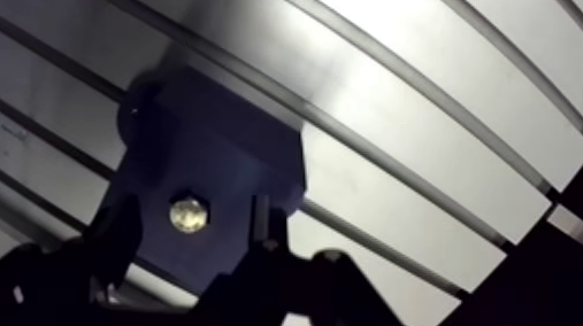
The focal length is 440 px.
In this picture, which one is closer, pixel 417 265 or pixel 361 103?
pixel 361 103

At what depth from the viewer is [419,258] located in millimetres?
287

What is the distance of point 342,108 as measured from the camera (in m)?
0.245

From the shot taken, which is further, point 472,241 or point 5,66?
point 472,241

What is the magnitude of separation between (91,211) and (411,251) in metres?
0.215

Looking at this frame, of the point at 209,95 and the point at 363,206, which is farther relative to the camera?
the point at 363,206

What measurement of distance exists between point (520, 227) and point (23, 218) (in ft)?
1.168

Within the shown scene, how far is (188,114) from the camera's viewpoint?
17.8cm

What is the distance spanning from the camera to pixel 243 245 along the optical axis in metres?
0.198

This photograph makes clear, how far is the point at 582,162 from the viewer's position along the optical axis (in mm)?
260

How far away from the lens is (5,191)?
10.45 inches

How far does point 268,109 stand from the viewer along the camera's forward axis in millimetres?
245

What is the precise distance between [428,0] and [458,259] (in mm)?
176

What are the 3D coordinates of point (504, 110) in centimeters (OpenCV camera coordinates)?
(13.0, -3.2, 24.6)

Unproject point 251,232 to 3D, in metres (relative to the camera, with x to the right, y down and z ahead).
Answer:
(-0.014, 0.023, 0.148)

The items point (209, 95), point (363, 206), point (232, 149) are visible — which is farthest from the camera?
point (363, 206)

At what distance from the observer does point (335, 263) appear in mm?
122

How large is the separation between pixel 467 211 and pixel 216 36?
0.198m

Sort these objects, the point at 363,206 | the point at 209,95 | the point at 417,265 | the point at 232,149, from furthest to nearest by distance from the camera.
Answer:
the point at 417,265 → the point at 363,206 → the point at 209,95 → the point at 232,149

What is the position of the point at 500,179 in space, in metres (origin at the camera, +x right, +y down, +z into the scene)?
(0.137, 0.011, 0.265)

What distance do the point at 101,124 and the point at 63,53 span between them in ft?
0.166

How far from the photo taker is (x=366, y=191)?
266mm

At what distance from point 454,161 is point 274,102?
0.116 metres
